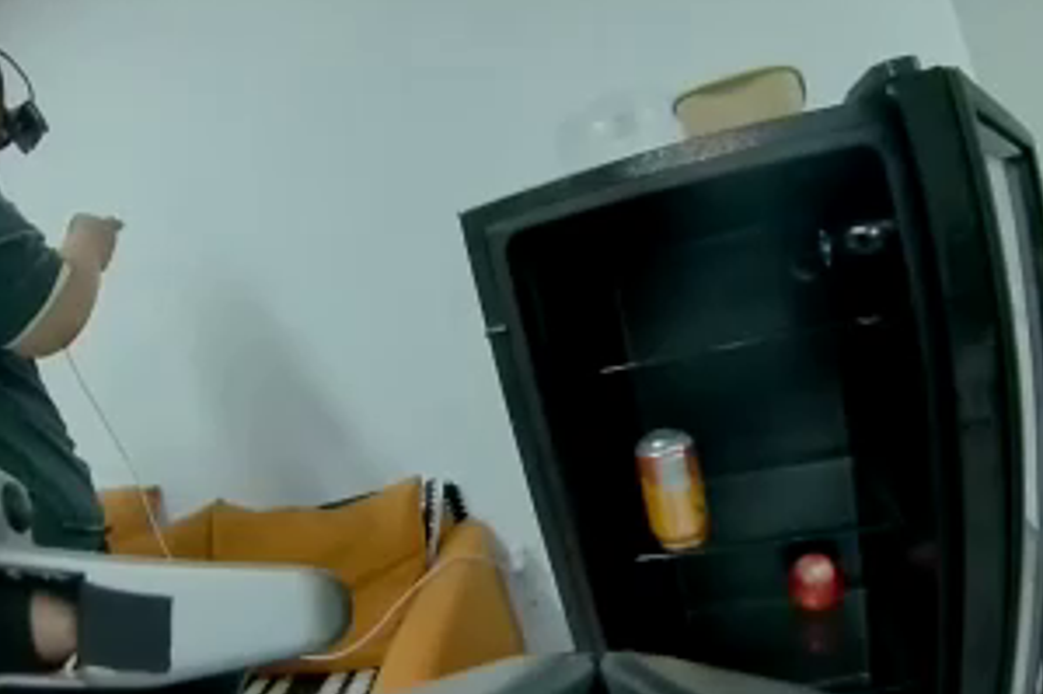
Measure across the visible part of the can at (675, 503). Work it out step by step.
Actual span ~ 12.9 cm
Edges: (661, 429), (685, 548)
Span in the image = sqrt((685 - 661)**2 + (548 - 429)**2) = 121 px
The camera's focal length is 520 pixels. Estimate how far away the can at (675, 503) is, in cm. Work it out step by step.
Distance = focal length * actual span / span in the image = 520 * 12.9 / 121 = 55.4 cm
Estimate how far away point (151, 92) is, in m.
1.007
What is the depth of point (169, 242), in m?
1.070
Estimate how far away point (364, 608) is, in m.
0.940
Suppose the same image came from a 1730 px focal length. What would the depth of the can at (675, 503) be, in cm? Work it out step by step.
Distance = focal length * actual span / span in the image = 1730 * 12.9 / 121 = 184.4 cm
